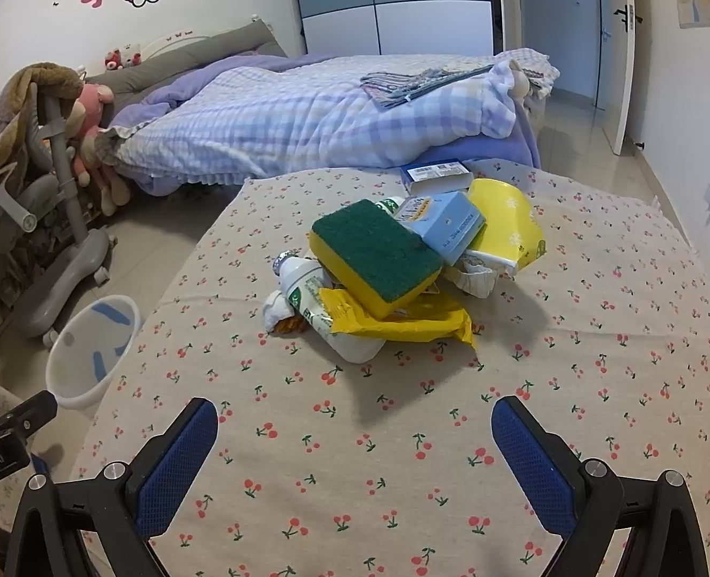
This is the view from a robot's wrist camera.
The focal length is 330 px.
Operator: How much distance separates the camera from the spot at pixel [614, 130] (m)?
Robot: 1.419 m
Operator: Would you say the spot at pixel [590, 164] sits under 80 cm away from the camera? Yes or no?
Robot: no
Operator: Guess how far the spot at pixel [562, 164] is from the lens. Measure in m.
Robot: 1.259 m
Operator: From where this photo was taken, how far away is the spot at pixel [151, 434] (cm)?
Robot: 21.9 cm
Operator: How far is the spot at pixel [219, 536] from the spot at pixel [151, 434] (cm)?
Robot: 11.0 cm
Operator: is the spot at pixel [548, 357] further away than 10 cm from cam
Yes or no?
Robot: yes
